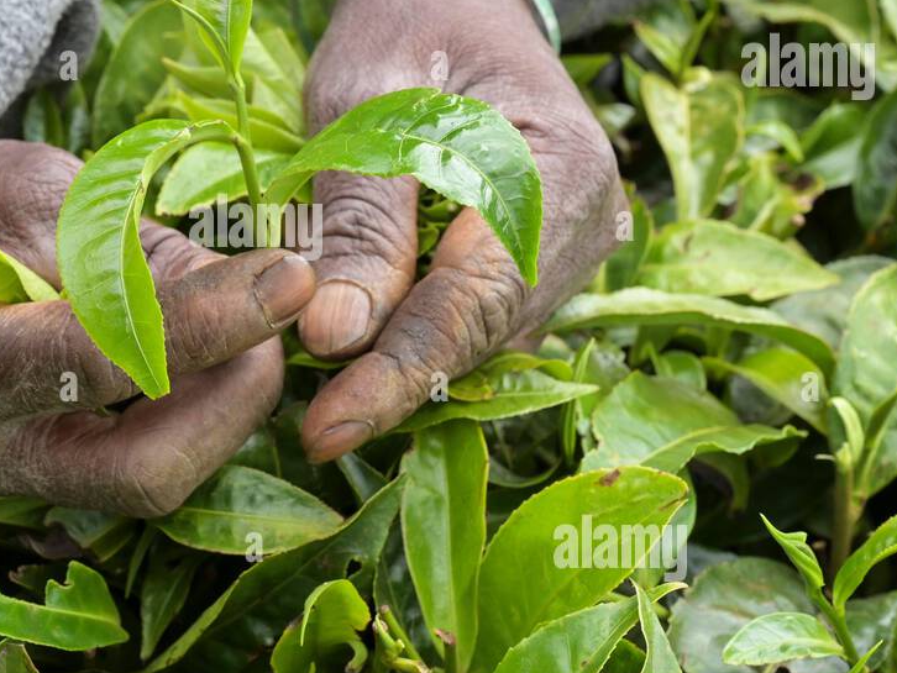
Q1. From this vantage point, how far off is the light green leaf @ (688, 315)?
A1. ~51.4 cm

